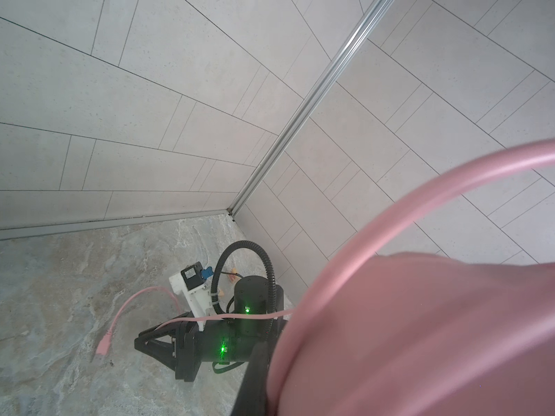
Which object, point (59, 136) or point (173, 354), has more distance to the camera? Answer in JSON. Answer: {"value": "point (59, 136)"}
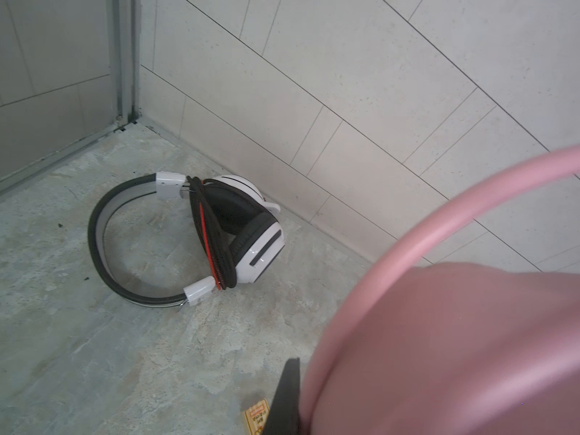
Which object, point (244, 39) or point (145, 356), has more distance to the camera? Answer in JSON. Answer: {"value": "point (244, 39)"}
